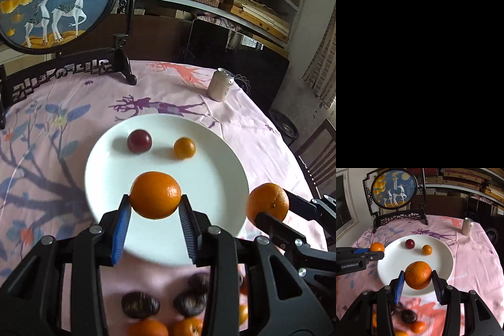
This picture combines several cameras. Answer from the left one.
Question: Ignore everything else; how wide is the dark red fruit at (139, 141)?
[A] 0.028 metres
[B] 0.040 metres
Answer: [B]

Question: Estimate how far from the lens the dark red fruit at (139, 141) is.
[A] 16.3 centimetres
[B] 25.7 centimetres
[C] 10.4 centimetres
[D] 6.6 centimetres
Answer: [B]

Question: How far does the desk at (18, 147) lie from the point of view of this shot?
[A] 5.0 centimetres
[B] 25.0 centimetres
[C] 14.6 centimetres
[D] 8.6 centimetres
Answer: [B]

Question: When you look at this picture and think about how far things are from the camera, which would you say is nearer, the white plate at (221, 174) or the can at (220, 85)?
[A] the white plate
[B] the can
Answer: [A]

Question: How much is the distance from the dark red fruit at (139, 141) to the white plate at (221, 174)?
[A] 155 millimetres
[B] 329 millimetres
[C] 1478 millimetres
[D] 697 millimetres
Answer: [A]

